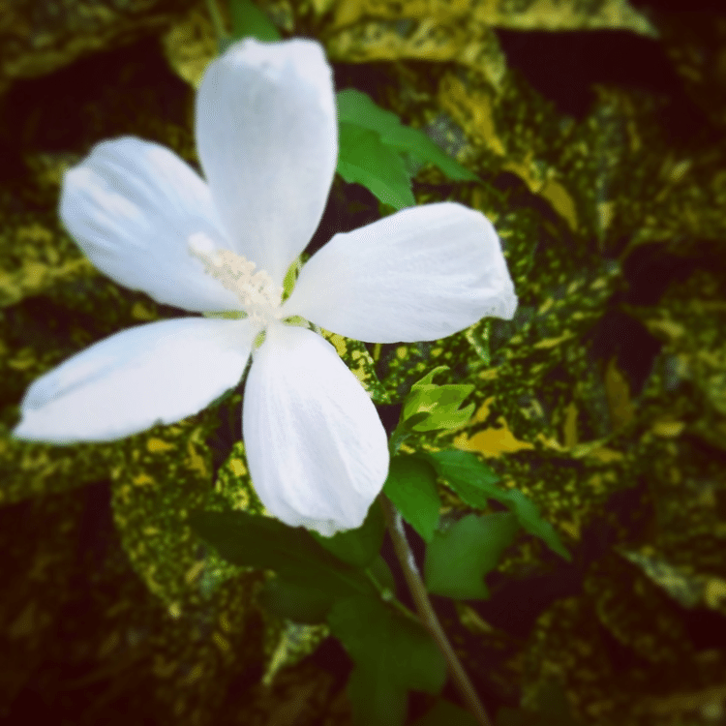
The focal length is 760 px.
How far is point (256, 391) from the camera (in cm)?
14.0
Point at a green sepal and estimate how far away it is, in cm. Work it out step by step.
Location: (437, 404)
Opposite edges: (403, 409), (473, 389)
Apparent span = √((473 − 403)² + (409 − 389)²) = 73 px
Real span ≈ 1.5 cm
Depth = focal length × real span / apparent span = 760 × 1.5 / 73 = 15.6 cm
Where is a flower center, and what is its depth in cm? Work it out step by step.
Location: (239, 279)
Opposite edges: (191, 235), (279, 316)
Apparent span = √((279 − 191)² + (316 − 235)²) = 120 px
Real span ≈ 2.3 cm
Depth = focal length × real span / apparent span = 760 × 2.3 / 120 = 14.6 cm
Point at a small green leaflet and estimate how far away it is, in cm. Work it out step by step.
Location: (485, 489)
Opposite edges: (417, 454), (570, 559)
Apparent span = √((570 − 417)² + (559 − 454)²) = 186 px
Real span ≈ 4.2 cm
Depth = focal length × real span / apparent span = 760 × 4.2 / 186 = 17.2 cm
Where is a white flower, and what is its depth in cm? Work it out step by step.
Location: (220, 276)
Opposite edges: (224, 55), (297, 524)
Apparent span = √((297 − 224)² + (524 − 55)²) = 475 px
Real span ≈ 8.6 cm
Depth = focal length × real span / apparent span = 760 × 8.6 / 475 = 13.8 cm
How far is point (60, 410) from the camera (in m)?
0.128
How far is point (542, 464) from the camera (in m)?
0.245
